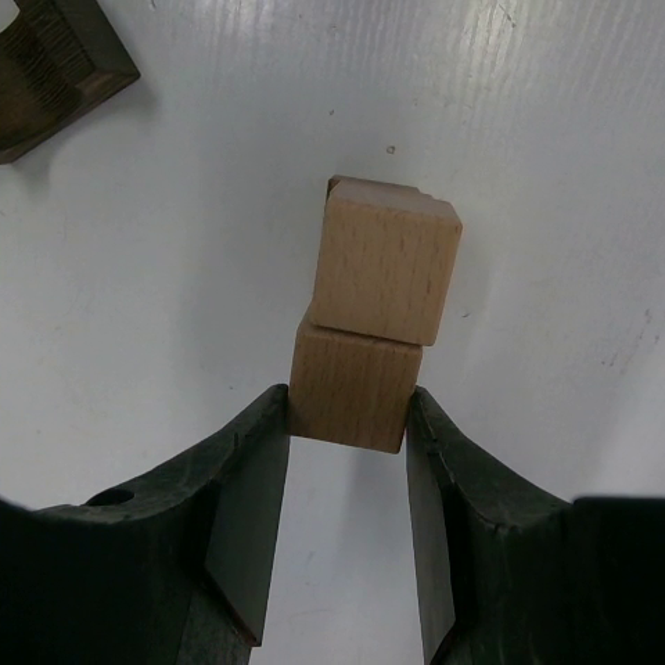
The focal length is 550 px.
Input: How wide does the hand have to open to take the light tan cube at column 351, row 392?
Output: ~2.9 cm
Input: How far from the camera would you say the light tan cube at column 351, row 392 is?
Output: ~13.3 cm
